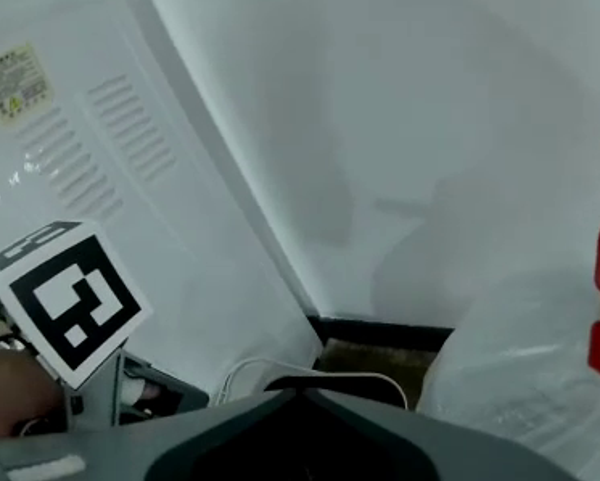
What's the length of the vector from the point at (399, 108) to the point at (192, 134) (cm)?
23.8 cm.
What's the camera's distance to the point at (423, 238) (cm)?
30.7 cm.
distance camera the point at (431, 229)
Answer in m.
0.293 m.
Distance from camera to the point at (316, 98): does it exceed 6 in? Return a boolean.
True
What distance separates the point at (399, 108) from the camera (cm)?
22.0 cm.
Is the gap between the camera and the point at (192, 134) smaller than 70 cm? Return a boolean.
True
